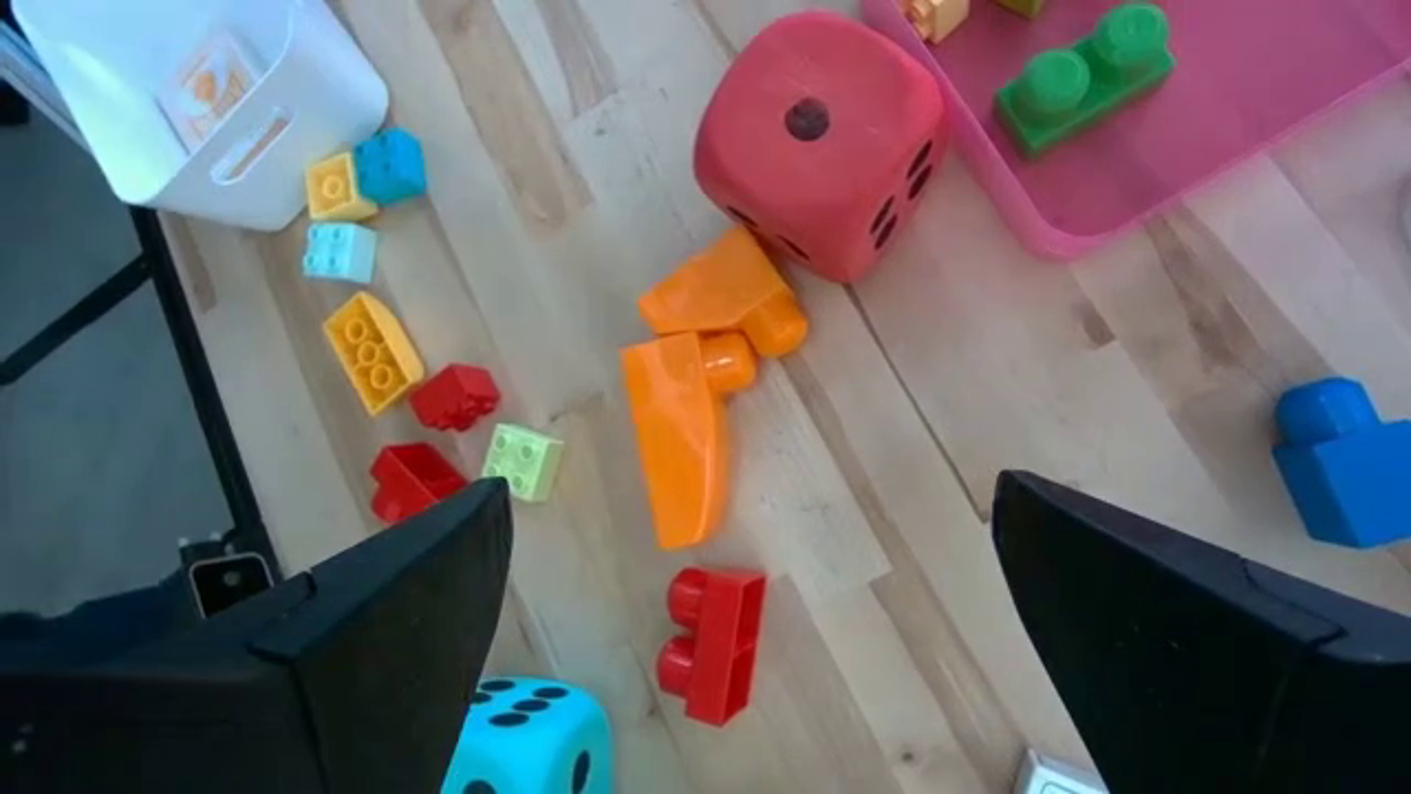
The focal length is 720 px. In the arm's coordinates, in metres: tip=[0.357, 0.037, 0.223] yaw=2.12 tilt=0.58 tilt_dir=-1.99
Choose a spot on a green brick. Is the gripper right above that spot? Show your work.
Green brick: at (1074, 87)
Spot straight below the gripper: (905, 490)
Gap right in the picture ≈ 0.073 m
Gap up in the picture ≈ 0.159 m
Picture right, in the arm's axes = (cos(yaw), sin(yaw)) = (cos(2.12), sin(2.12)) = (-0.522, 0.853)
Picture up, in the arm's axes = (-sin(yaw), cos(yaw)) = (-0.853, -0.522)
Move = gap right * picture right + gap up * picture up = 0.073 * (-0.522, 0.853) + 0.159 * (-0.853, -0.522) = (-0.174, -0.021) m
Target = tip + move = (0.357, 0.037) + (-0.174, -0.021) = (0.183, 0.016) m
Distance to move = sqrt((-0.174)^2 + (-0.021)^2) = 0.175 m
Lined up (within 0.02 m)? 0.175 >= 0.02, so no
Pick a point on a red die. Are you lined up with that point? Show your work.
Red die: at (821, 140)
Spot straight below the gripper: (905, 490)
Gap right in the picture ≈ -0.021 m
Gap up in the picture ≈ 0.131 m
Picture right, in the arm's axes = (cos(yaw), sin(yaw)) = (cos(2.12), sin(2.12)) = (-0.522, 0.853)
Picture up, in the arm's axes = (-sin(yaw), cos(yaw)) = (-0.853, -0.522)
Move = gap right * picture right + gap up * picture up = -0.021 * (-0.522, 0.853) + 0.131 * (-0.853, -0.522) = (-0.101, -0.086) m
Target = tip + move = (0.357, 0.037) + (-0.101, -0.086) = (0.256, -0.049) m
Distance to move = sqrt((-0.101)^2 + (-0.086)^2) = 0.133 m
Lined up (within 0.02 m)? 0.133 >= 0.02, so no
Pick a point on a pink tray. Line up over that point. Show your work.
Pink tray: at (1282, 58)
Spot straight below the gripper: (905, 490)
Gap right in the picture ≈ 0.156 m
Gap up in the picture ≈ 0.179 m
Picture right, in the arm's axes = (cos(yaw), sin(yaw)) = (cos(2.12), sin(2.12)) = (-0.522, 0.853)
Picture up, in the arm's axes = (-sin(yaw), cos(yaw)) = (-0.853, -0.522)
Move = gap right * picture right + gap up * picture up = 0.156 * (-0.522, 0.853) + 0.179 * (-0.853, -0.522) = (-0.234, 0.040) m
Target = tip + move = (0.357, 0.037) + (-0.234, 0.040) = (0.123, 0.077) m
Distance to move = sqrt((-0.234)^2 + 0.040^2) = 0.237 m
Lined up before moving (within 0.02 m)? 0.237 >= 0.02, so no
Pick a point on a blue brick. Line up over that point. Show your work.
Blue brick: at (389, 162)
Spot straight below the gripper: (905, 490)
Gap right in the picture ≈ -0.271 m
Gap up in the picture ≈ 0.179 m
Picture right, in the arm's axes = (cos(yaw), sin(yaw)) = (cos(2.12), sin(2.12)) = (-0.522, 0.853)
Picture up, in the arm's axes = (-sin(yaw), cos(yaw)) = (-0.853, -0.522)
Move = gap right * picture right + gap up * picture up = -0.271 * (-0.522, 0.853) + 0.179 * (-0.853, -0.522) = (-0.011, -0.325) m
Target = tip + move = (0.357, 0.037) + (-0.011, -0.325) = (0.346, -0.288) m
Distance to move = sqrt((-0.011)^2 + (-0.325)^2) = 0.325 m
Lined up before moving (within 0.02 m)? 0.325 >= 0.02, so no
